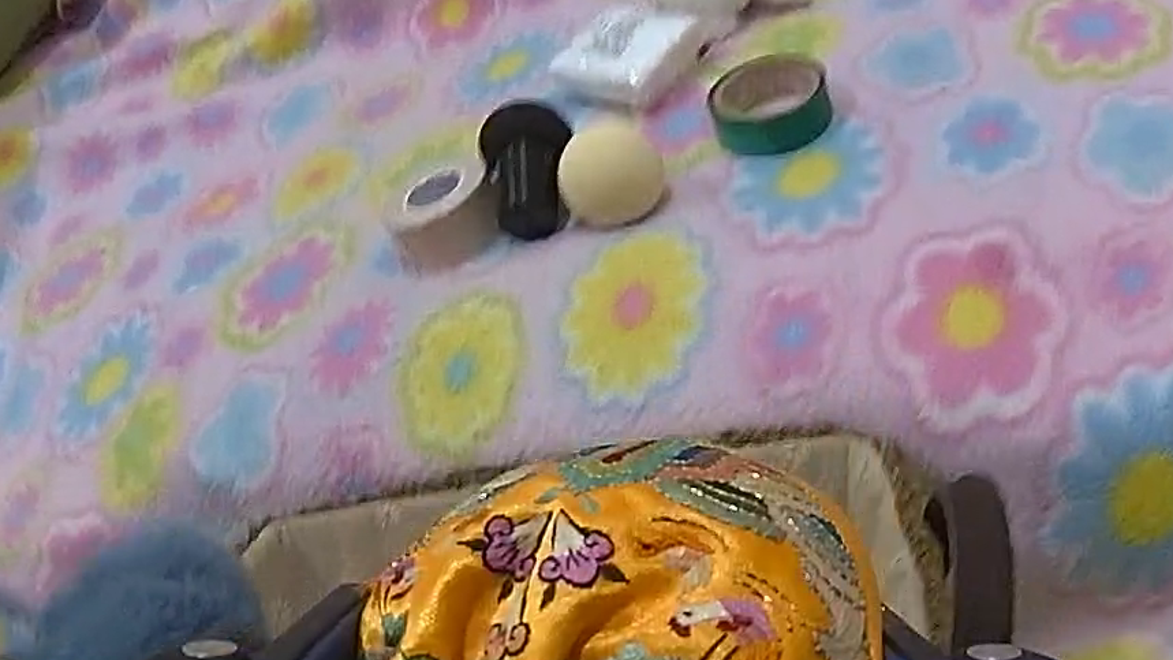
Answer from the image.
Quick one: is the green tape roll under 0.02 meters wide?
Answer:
no
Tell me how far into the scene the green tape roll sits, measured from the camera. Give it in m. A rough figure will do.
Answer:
0.38 meters
